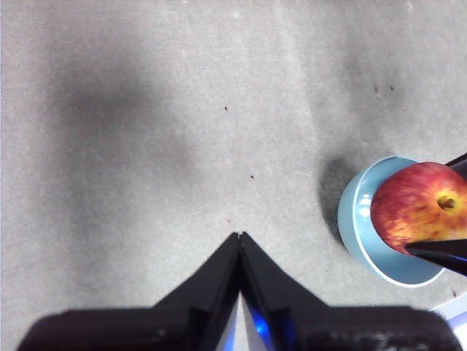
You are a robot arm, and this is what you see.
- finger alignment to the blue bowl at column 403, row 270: 6.1 in to the right / 4.9 in down
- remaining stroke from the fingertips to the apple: 5.4 in
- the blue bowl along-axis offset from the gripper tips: 6.3 in
